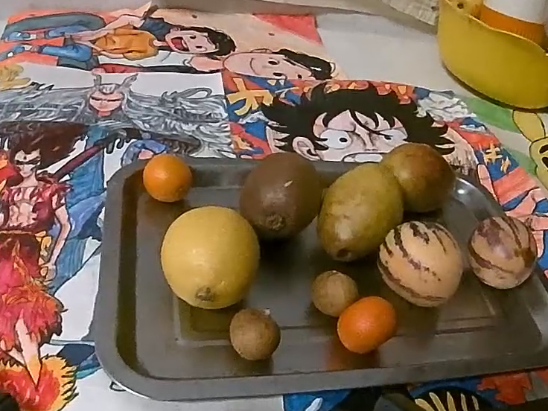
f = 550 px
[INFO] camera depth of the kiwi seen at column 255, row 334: 28.7 centimeters
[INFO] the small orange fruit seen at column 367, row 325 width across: 3.5 centimeters
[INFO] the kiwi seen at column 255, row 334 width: 2.7 centimeters
